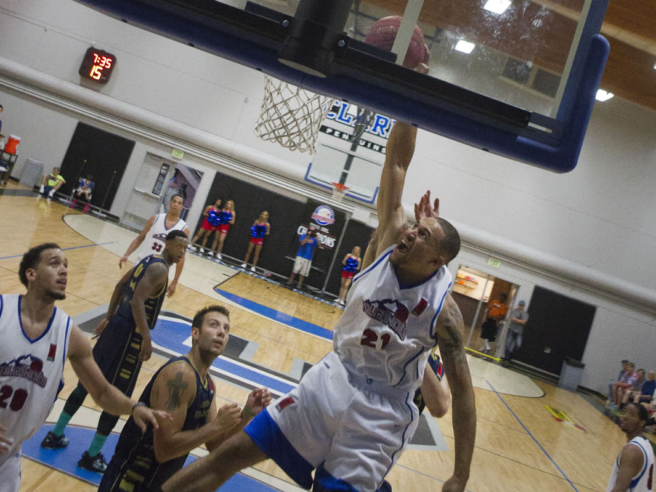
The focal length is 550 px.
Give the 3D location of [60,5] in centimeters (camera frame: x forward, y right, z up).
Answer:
(1766, -878, 789)

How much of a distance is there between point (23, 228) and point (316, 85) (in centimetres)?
1031

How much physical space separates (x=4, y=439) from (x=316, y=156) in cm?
1206

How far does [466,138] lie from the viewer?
2377 millimetres

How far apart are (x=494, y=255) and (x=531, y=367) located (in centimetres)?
352

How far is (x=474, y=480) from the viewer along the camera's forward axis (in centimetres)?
623

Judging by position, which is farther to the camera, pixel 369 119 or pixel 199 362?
pixel 369 119

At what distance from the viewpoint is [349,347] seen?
7.31 feet

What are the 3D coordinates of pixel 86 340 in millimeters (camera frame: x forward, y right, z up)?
(2662, -1194, -466)

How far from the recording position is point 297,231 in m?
16.9

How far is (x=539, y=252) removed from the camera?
1689cm

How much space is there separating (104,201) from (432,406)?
1660 centimetres

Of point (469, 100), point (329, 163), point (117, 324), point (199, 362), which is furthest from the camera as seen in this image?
point (329, 163)

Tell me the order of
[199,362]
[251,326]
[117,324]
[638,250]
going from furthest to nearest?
1. [638,250]
2. [251,326]
3. [117,324]
4. [199,362]

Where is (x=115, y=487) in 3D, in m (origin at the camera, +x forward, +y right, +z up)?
(2.84, -1.12, -1.27)

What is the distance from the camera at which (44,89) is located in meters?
17.5

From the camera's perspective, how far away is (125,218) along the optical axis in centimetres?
1753

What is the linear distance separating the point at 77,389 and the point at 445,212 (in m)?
14.6

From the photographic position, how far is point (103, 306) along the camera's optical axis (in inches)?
288

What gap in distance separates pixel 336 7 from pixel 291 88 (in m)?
4.92

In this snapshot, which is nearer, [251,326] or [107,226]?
[251,326]

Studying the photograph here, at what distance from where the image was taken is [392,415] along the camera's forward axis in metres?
2.14

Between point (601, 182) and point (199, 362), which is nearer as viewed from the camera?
point (199, 362)
